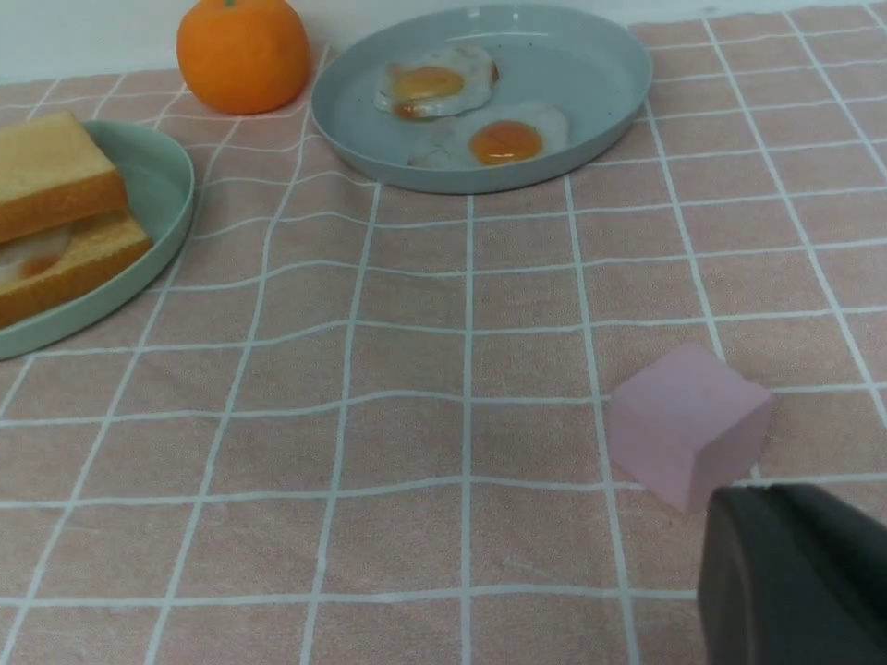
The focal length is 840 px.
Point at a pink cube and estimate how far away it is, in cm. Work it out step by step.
Pixel: (687, 424)
Endpoints: (622, 383), (750, 468)
Size in the image = √((750 - 622)² + (468 - 383)²) = 154 px
Actual size ≈ 5.0 cm
Distance = focal length × actual size / size in the image = 840 × 5.0 / 154 = 27.3 cm
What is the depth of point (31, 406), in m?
0.341
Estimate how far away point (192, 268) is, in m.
0.399
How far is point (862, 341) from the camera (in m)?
0.313
